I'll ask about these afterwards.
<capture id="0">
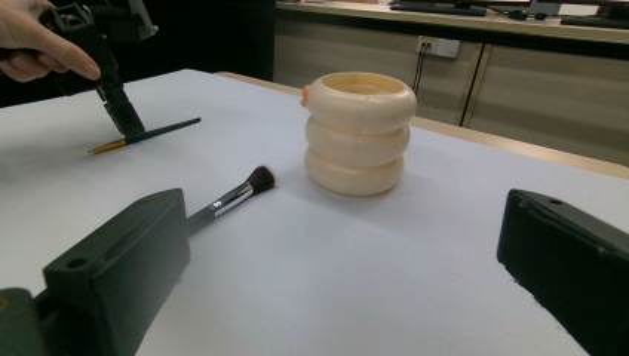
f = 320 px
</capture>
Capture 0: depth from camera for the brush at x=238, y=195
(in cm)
29.3

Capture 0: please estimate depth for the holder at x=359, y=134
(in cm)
27.8

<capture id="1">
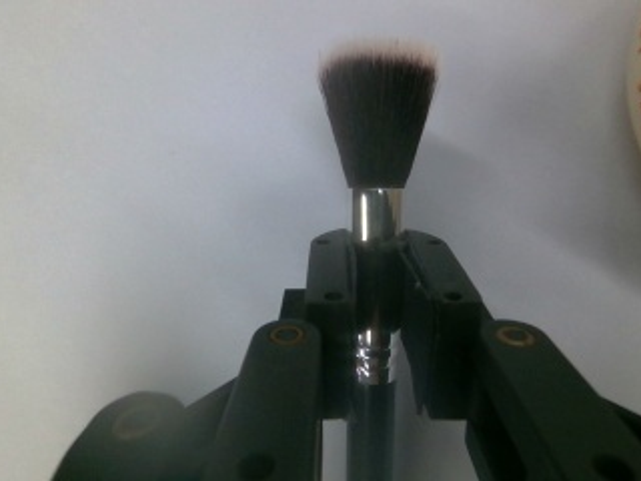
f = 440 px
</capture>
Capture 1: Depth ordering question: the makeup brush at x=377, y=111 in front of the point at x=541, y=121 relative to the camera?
yes

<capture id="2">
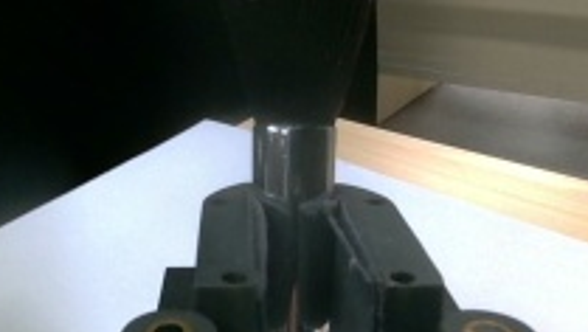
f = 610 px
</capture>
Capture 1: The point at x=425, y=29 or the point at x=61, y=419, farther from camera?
point at x=61, y=419

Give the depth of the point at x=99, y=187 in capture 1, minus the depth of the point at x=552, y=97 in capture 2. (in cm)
-137.6

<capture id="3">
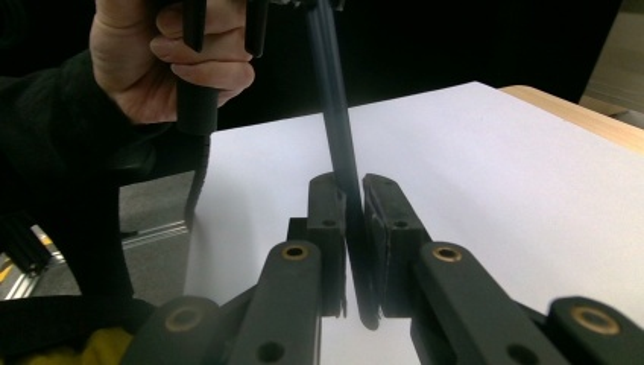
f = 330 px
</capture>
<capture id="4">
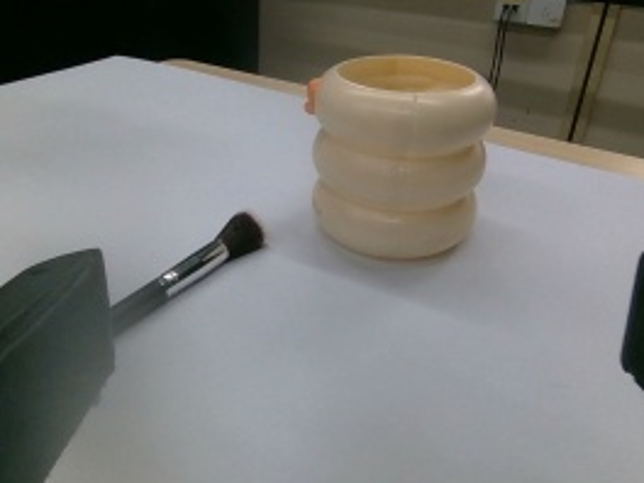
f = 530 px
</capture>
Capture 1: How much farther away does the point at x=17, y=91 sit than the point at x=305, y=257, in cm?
3.0

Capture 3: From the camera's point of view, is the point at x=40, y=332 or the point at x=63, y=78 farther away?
point at x=40, y=332

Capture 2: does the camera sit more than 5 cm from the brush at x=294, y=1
yes

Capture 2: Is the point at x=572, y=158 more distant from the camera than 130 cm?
yes

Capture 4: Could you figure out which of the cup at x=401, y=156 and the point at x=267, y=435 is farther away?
cup at x=401, y=156

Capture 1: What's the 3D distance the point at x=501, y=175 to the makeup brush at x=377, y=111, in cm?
6.2

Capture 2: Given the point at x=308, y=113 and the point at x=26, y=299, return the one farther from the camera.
point at x=26, y=299

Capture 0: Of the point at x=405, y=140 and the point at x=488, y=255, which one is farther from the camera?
point at x=405, y=140

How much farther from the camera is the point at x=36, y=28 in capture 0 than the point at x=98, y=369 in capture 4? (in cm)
20.4

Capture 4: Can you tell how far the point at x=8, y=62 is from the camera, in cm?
90.1

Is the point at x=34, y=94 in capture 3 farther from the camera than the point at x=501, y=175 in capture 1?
yes

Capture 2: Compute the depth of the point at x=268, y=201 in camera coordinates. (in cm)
8.9

